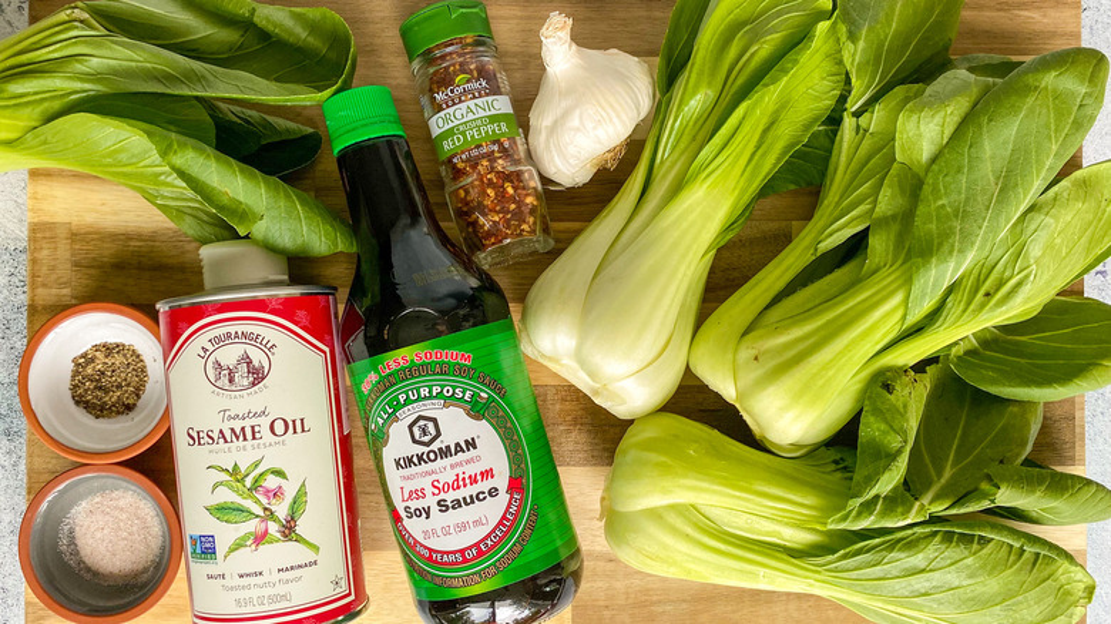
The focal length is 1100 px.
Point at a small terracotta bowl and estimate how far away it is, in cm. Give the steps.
Location: (56, 385)
Opposite edges: (79, 305), (103, 462)
Span in the image = sqrt((103 - 79)**2 + (462 - 305)**2) = 159 px
Physical span ~ 7.3 cm
Distance from the camera = focal length * physical span / span in the image = 1100 * 7.3 / 159 = 50.5 cm
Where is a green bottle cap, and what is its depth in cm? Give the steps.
Location: (361, 116)
Opposite edges: (325, 123), (396, 110)
Span in the image = sqrt((396 - 325)**2 + (123 - 110)**2) = 72 px
Physical span ~ 3.0 cm
Distance from the camera = focal length * physical span / span in the image = 1100 * 3.0 / 72 = 45.8 cm
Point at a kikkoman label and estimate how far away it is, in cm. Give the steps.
Location: (465, 462)
Opposite edges: (428, 342), (499, 584)
Span in the image = sqrt((499 - 428)**2 + (584 - 342)**2) = 252 px
Physical span ~ 10.6 cm
Distance from the camera = focal length * physical span / span in the image = 1100 * 10.6 / 252 = 46.3 cm
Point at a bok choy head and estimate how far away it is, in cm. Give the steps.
Location: (945, 251)
Opposite edges: (751, 425), (1104, 83)
Span in the image = sqrt((1104 - 751)**2 + (425 - 83)**2) = 492 px
Physical span ~ 19.7 cm
Distance from the camera = focal length * physical span / span in the image = 1100 * 19.7 / 492 = 44.0 cm
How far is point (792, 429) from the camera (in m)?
0.469
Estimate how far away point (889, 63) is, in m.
0.470
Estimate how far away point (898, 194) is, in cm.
45.1
